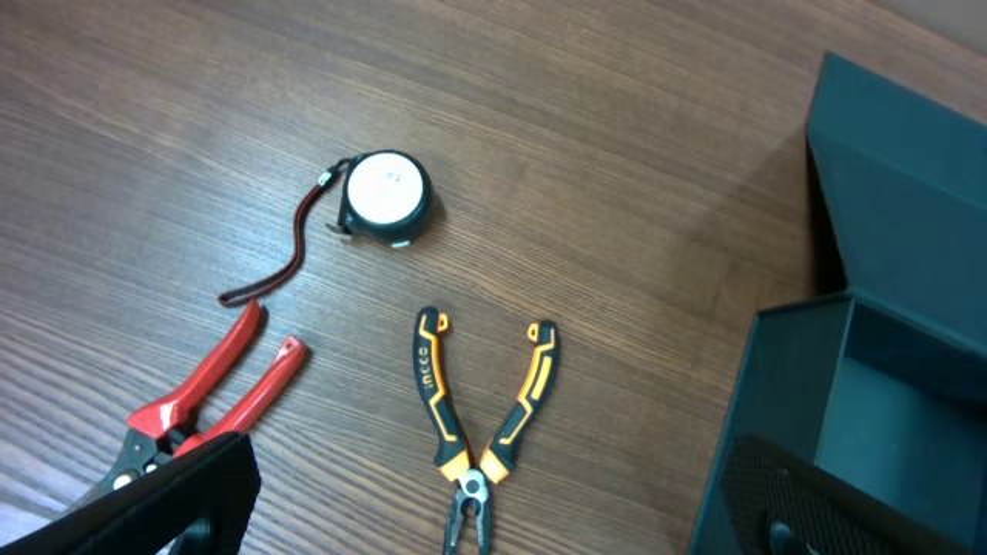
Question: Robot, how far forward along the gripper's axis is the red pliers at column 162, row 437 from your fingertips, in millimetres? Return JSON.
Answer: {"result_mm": 139}

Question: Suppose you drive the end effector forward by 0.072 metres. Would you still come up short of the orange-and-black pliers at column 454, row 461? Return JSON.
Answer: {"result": true}

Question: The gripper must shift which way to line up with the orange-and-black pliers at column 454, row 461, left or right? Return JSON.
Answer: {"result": "left"}

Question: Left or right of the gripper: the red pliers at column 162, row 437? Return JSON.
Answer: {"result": "left"}

